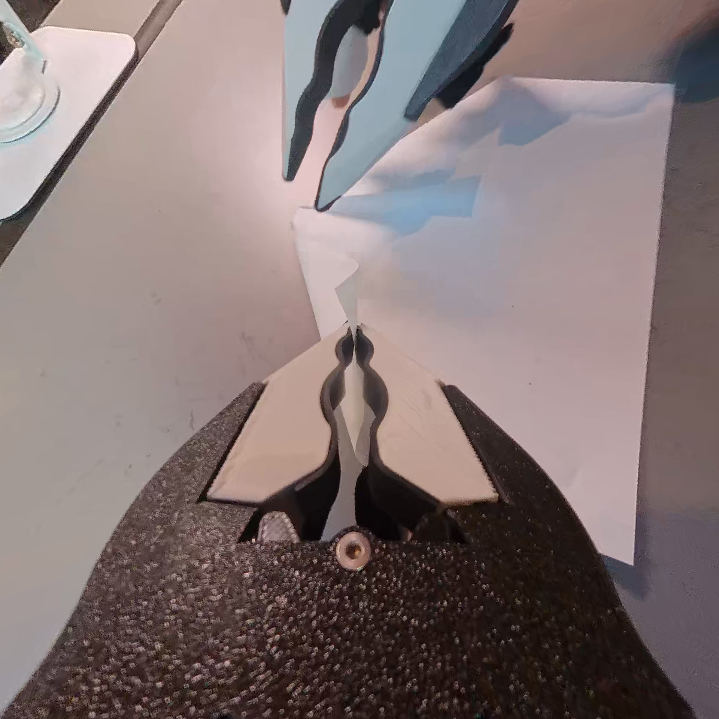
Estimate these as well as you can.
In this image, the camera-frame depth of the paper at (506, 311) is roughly 17.3 cm.
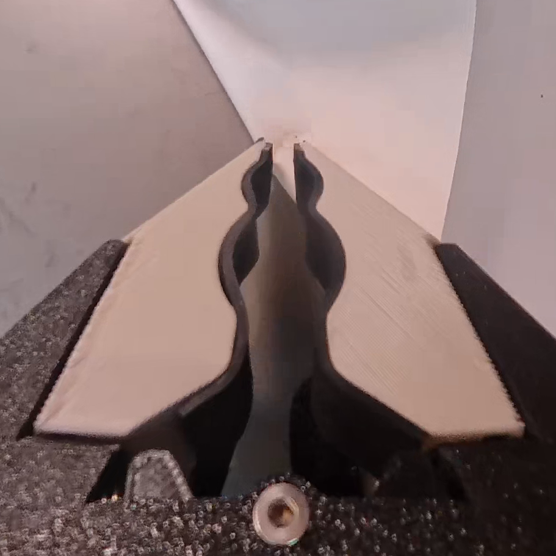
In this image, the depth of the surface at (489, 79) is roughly 15.9 cm.
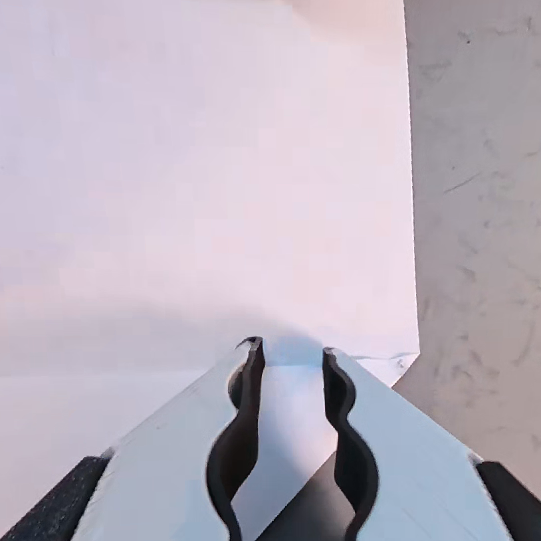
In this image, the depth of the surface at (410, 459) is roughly 8.9 cm.
